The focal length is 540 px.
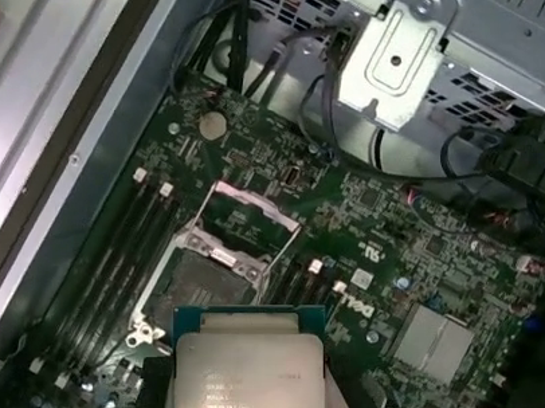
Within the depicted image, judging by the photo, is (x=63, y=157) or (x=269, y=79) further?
(x=269, y=79)

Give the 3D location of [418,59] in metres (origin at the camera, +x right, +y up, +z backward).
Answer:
(0.083, 0.083, -0.308)

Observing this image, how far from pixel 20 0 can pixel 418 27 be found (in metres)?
0.29

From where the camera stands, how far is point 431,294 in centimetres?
39.8

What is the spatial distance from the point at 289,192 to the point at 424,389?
0.558 feet

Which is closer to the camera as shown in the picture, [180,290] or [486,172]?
[486,172]

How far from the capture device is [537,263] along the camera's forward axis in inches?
15.85

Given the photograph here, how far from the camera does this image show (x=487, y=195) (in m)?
0.40

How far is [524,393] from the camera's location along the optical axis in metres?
0.37

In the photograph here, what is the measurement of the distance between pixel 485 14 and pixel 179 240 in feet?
0.79

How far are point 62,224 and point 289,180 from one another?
6.26 inches

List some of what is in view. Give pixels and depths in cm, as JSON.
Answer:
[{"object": "socket", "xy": [204, 269], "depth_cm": 37.6}]

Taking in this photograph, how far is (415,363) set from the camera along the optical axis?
388 millimetres

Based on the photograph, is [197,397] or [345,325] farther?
[345,325]

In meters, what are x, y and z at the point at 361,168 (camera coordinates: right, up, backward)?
(0.061, 0.025, -0.379)

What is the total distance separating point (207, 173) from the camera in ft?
1.24

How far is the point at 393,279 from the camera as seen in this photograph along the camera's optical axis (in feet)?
1.29

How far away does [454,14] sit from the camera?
0.31 m
